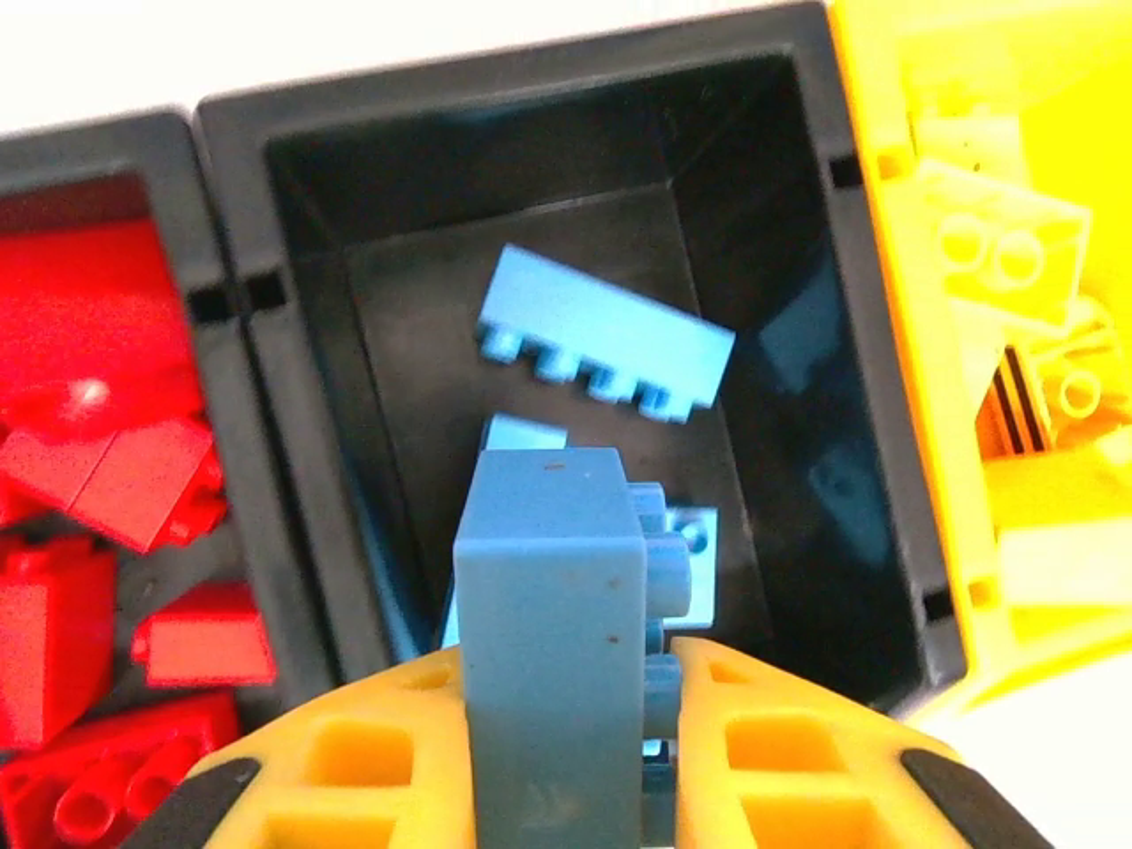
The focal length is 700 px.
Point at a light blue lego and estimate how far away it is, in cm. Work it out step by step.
Location: (639, 345)
Endpoints: (487, 296), (718, 386)
Size in the image = √((718 - 487)² + (386 - 296)²) = 248 px
Actual size ≈ 6.3 cm
Depth = focal length · actual size / size in the image = 700 · 6.3 / 248 = 17.8 cm
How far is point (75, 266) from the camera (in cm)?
13.0
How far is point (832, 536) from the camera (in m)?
0.165
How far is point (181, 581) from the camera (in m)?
0.189
